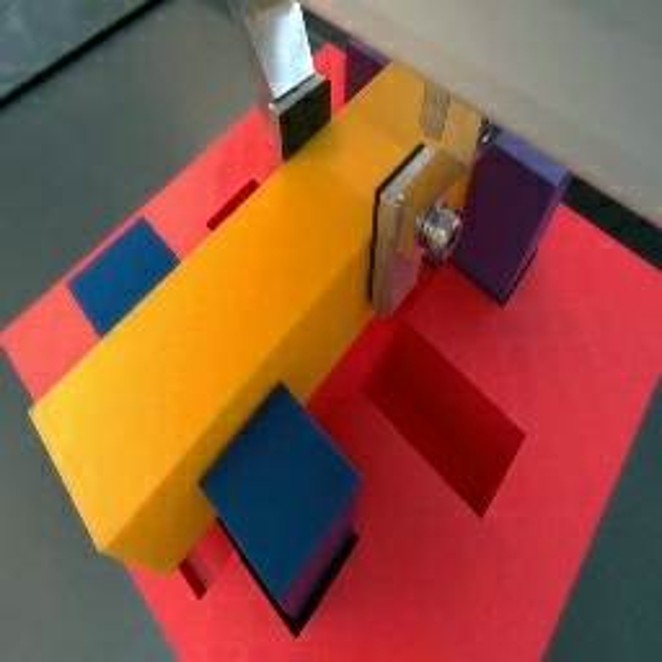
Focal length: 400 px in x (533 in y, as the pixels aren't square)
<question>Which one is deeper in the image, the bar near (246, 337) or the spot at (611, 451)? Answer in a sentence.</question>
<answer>The spot at (611, 451) is farther.</answer>
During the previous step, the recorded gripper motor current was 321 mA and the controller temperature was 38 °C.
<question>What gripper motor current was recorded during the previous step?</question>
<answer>321 mA</answer>
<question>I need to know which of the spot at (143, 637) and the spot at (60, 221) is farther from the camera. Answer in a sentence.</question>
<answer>That's the spot at (60, 221).</answer>
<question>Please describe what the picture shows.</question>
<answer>A robotic gripper holds a long yellow-orange block above a red board with rectangular slots, some of which contain blue and purple blocks.</answer>
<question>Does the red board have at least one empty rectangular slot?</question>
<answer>Yes, it does</answer>
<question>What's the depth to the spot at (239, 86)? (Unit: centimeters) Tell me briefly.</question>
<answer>Around 33.8 cm.</answer>
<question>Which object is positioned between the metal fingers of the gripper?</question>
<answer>The yellow-orange block</answer>
